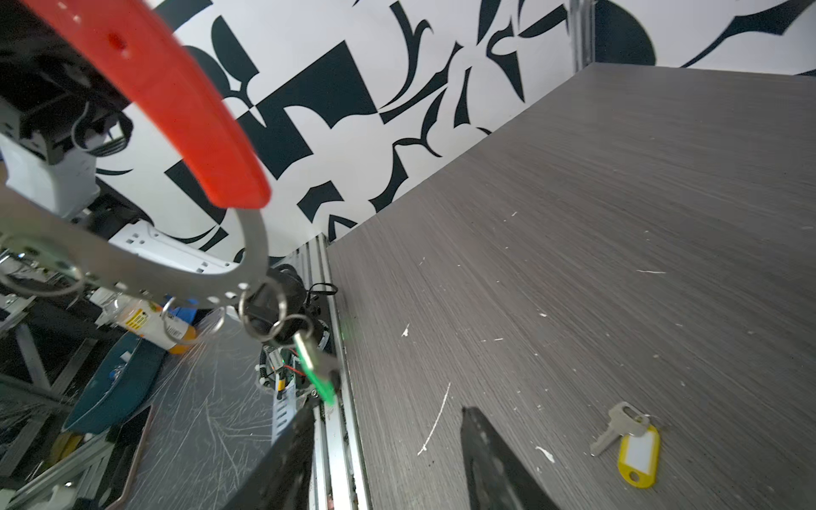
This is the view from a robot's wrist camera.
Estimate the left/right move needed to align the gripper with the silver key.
My estimate is 7.8 in to the right.

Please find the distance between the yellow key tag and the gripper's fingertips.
Distance is 10.2 in.

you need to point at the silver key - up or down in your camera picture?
It has to go down to point at the silver key.

